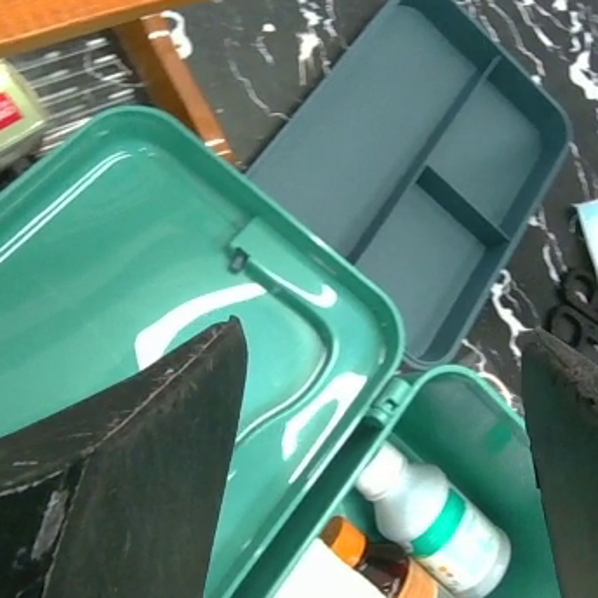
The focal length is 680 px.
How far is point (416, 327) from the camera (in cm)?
41.6
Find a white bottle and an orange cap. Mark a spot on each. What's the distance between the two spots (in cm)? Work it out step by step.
White bottle: at (425, 513), depth ~ 35.1 cm
Orange cap: at (343, 538), depth ~ 33.5 cm
Offset in the image plane ~ 4.2 cm
Depth offset = 35.1 - 33.5 = 1.6 cm
Distance = sqrt(offset in the image plane**2 + depth offset**2) = sqrt(4.2**2 + 1.6**2) = 4.5 cm
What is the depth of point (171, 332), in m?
0.274
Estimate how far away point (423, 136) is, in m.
0.443
